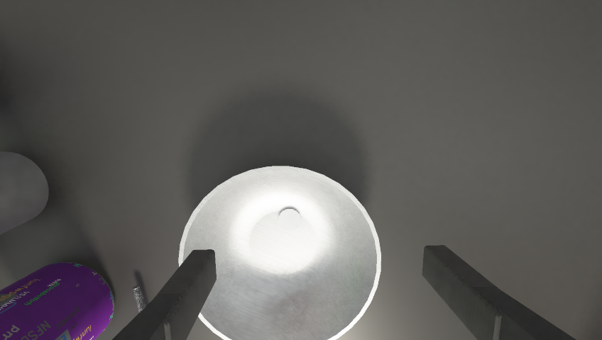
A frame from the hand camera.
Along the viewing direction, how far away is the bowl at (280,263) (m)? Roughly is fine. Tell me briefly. Roughly 0.23 m from the viewpoint.
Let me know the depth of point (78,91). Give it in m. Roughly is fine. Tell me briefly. 0.21 m.
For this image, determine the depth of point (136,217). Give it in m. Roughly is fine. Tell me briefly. Close to 0.22 m.
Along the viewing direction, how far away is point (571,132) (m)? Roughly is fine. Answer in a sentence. That's 0.22 m.
